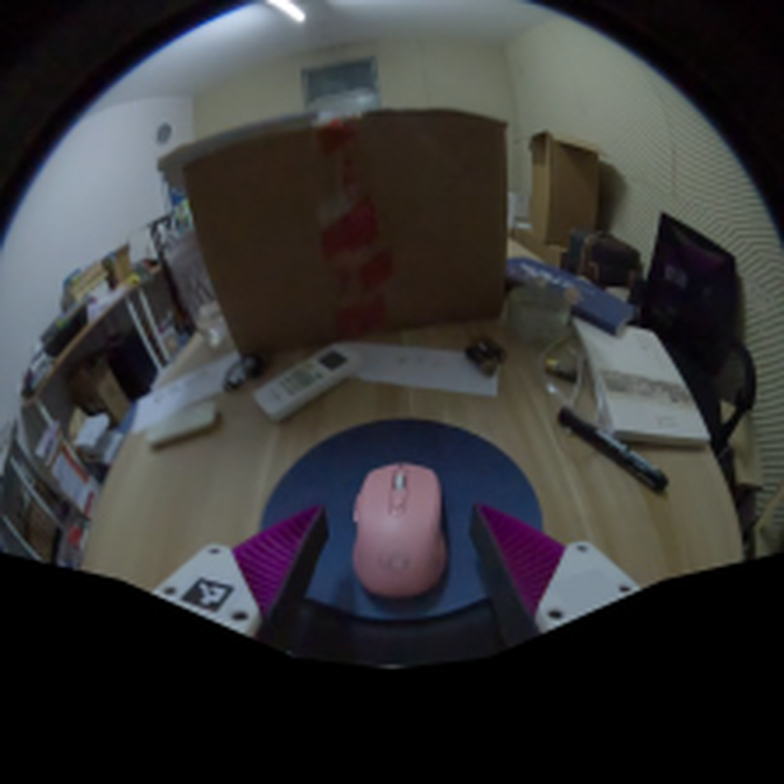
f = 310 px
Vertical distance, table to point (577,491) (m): 0.000
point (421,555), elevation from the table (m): 0.039
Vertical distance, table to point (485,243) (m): 0.120
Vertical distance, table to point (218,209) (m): 0.230
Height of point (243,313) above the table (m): 0.078
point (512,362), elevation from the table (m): 0.000
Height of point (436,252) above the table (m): 0.113
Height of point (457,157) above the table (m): 0.242
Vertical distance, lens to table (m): 0.228
